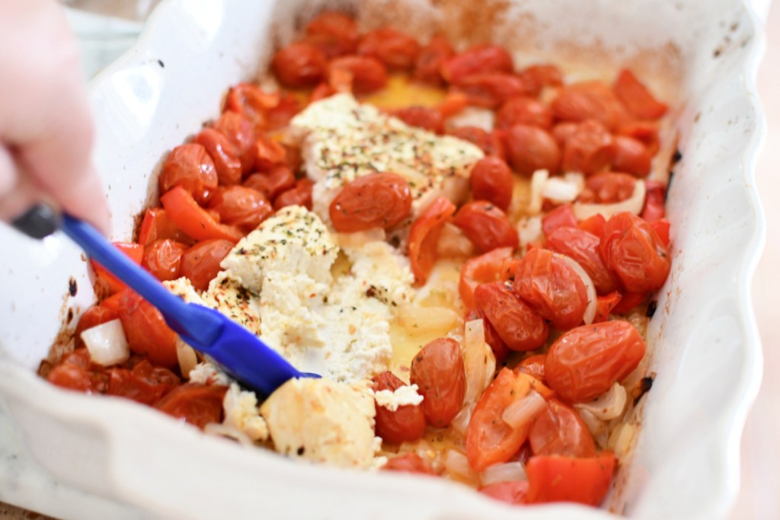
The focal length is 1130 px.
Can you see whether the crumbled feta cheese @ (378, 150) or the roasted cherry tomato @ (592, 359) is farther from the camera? The crumbled feta cheese is the farther one.
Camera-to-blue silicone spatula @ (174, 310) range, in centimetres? 32.4 cm, roughly.
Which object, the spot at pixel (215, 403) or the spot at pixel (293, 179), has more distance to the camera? The spot at pixel (293, 179) is further.
